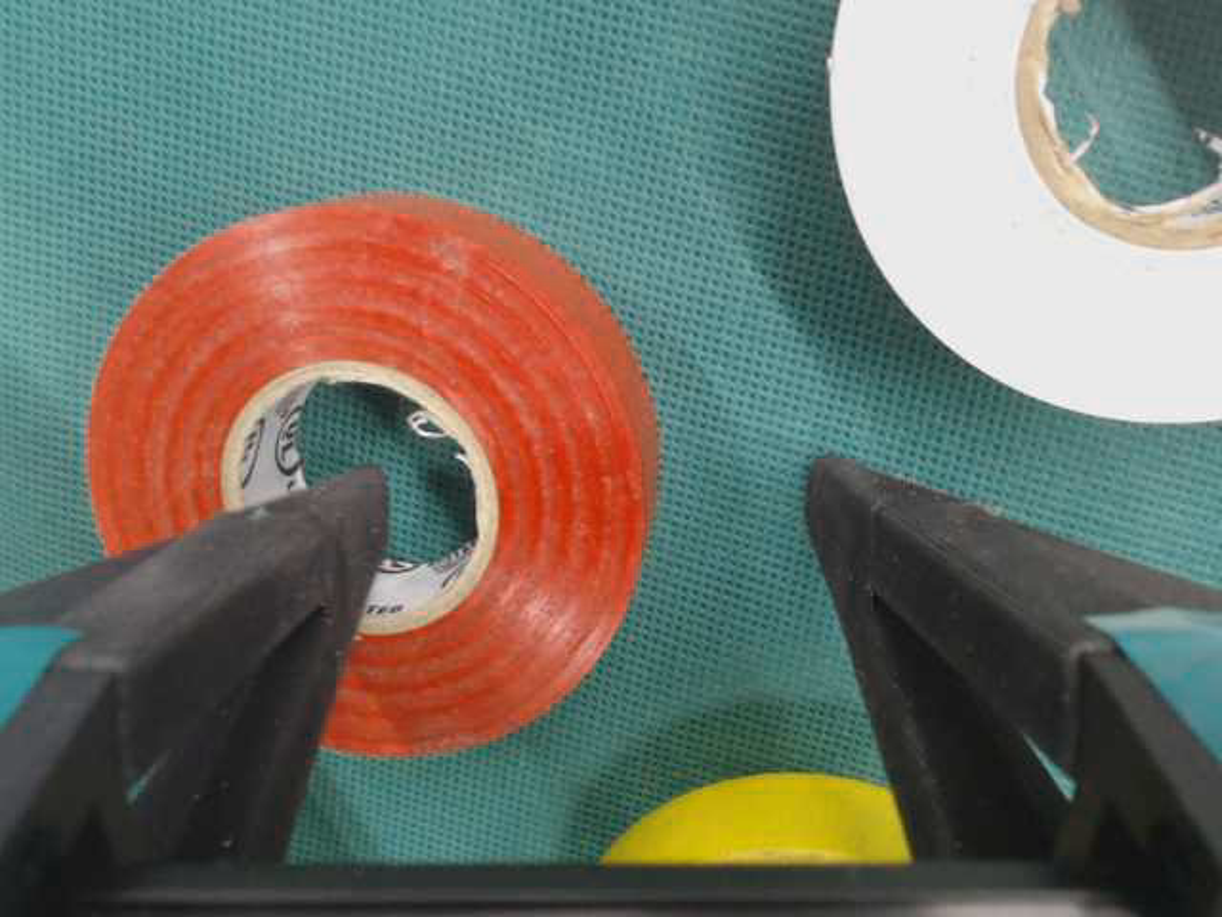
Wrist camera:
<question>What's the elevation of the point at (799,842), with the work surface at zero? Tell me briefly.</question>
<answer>Its height is 0.017 m.</answer>
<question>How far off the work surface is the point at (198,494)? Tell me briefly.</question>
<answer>Its height is 0.018 m.</answer>
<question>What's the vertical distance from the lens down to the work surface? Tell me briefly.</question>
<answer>The camera is at 0.158 m.</answer>
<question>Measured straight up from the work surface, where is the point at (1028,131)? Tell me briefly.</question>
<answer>It's 0.017 m up.</answer>
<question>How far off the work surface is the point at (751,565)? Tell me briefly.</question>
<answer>Its height is 0.000 m.</answer>
